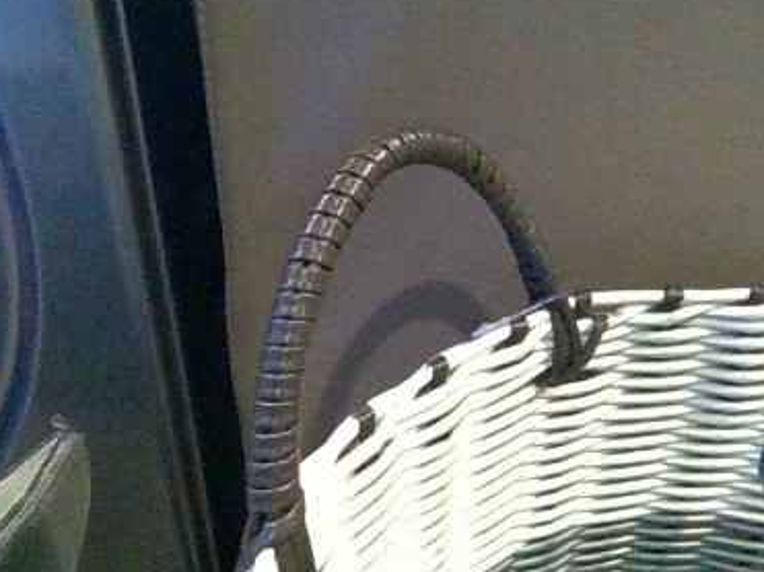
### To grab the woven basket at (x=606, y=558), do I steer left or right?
right

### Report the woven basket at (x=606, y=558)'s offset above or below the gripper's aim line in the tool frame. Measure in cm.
22.9 cm down

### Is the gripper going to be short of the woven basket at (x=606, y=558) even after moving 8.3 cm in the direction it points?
yes

